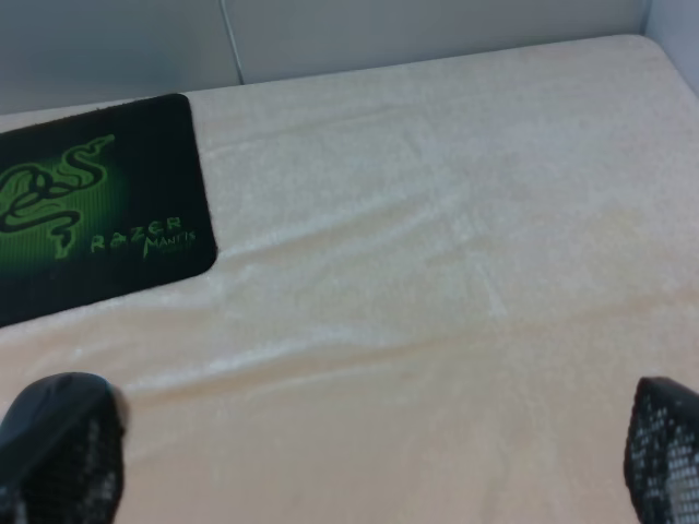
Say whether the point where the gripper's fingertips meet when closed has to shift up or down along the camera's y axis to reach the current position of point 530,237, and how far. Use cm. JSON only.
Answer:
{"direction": "up", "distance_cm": 4.9}

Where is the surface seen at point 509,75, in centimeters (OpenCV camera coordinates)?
(15.0, -17.8, 63.4)

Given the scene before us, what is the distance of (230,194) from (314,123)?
11.2cm

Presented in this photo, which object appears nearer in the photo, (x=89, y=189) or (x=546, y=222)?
(x=546, y=222)

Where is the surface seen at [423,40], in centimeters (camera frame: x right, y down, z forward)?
(7.0, -21.7, 65.2)

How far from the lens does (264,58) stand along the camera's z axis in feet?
2.125

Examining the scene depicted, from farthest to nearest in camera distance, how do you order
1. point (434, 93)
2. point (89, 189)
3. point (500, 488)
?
point (434, 93) → point (89, 189) → point (500, 488)

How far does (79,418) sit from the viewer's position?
11.4cm

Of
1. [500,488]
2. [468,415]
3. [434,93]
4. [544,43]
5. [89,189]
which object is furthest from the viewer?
[544,43]

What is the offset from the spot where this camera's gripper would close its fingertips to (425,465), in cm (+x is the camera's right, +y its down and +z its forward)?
(4.0, 8.6, 26.3)

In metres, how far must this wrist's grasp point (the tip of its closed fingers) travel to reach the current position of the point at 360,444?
0.287

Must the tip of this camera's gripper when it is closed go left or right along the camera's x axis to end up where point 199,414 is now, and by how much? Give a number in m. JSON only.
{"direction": "left", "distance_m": 0.098}

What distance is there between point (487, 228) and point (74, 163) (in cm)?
37.0

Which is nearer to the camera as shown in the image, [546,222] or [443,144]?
[546,222]

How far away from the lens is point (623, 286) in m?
0.454

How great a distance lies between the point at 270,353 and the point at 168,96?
33.3cm

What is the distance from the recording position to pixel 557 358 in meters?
0.421

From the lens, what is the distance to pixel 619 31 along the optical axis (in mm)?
667

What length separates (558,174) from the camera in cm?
53.6

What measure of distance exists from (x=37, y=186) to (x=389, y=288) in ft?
1.087

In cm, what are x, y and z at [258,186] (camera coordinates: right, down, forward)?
(-7.9, -6.5, 56.0)

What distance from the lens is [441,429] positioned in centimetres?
39.7

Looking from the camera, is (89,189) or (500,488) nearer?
(500,488)

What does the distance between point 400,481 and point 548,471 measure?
0.083m

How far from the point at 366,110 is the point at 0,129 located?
13.92 inches

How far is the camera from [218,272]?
0.498 metres

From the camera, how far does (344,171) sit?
1.846ft
